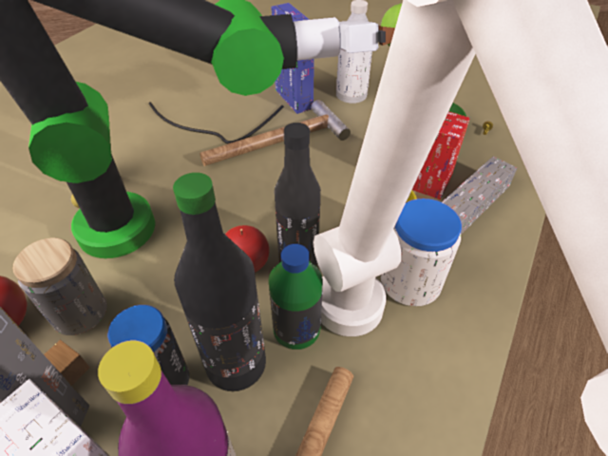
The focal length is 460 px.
Operator: camera to the spot at (321, 393) distance pls
In inches, please. Leave out the unit.
Robot: 21.6
Operator: quick check: the hammer at (277, 136) or the spot at (28, 111) closer to cam?
Robot: spot at (28, 111)
Operator: Along the viewing direction, how far away is the spot at (381, 234) in inches? Leave out the unit.
Robot: 18.0
Operator: How far away does the jar at (423, 252) sit from the point where this was shot in inches? Leave out the unit.
Robot: 21.5
Operator: Has the spot at (270, 174) got more than 20 in of space between it and the camera? Yes or no?
Robot: yes
Operator: Find the real distance, not the image one, between the bottle at (297, 194) and the hammer at (277, 136). In inches, please. Leave out the unit.
Robot: 12.9
Operator: Ranking the spot at (96, 252) and the bottle at (297, 194) by distance from the camera, which comes out farther?
Robot: spot at (96, 252)
Operator: How far away does the spot at (501, 130) sit from the point where this was shot in inches? Leave out the unit.
Robot: 35.5
